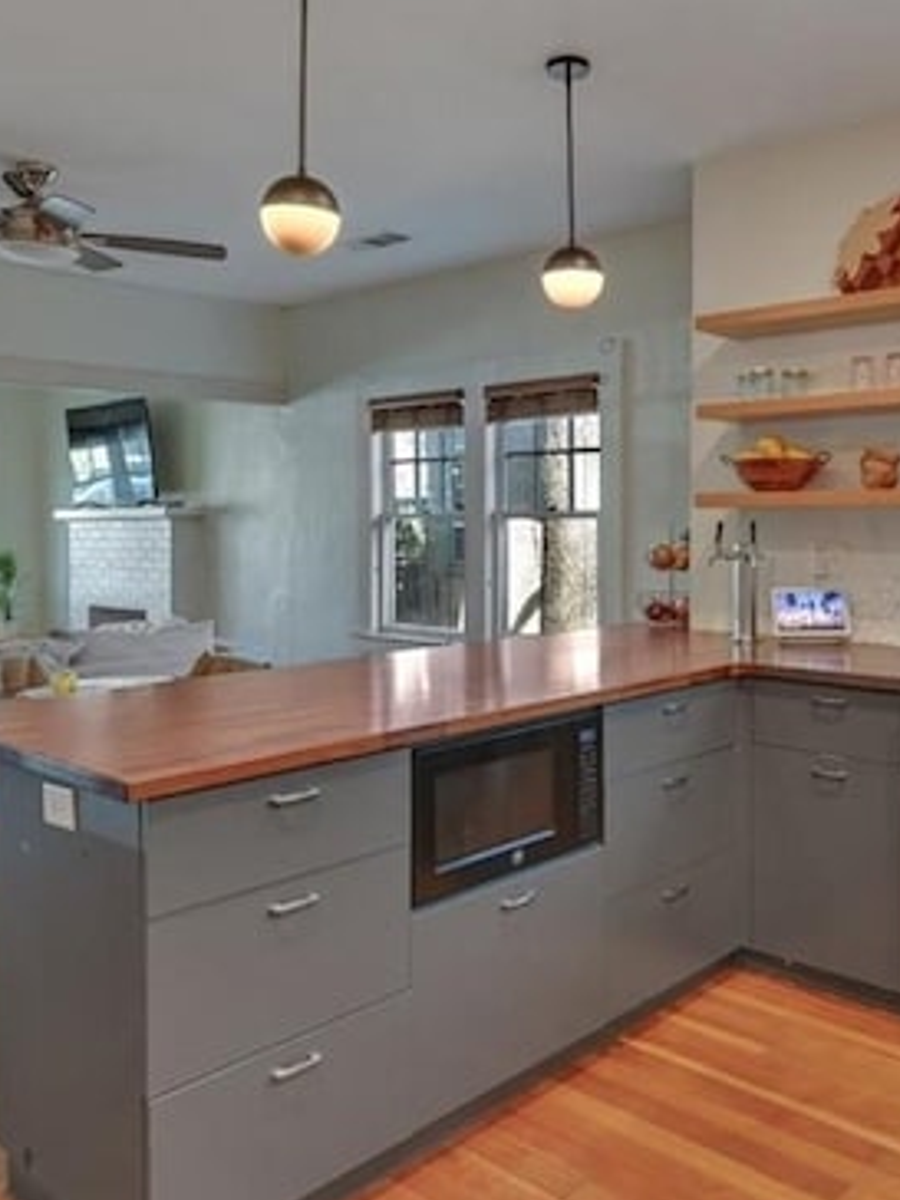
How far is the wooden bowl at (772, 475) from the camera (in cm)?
383.2
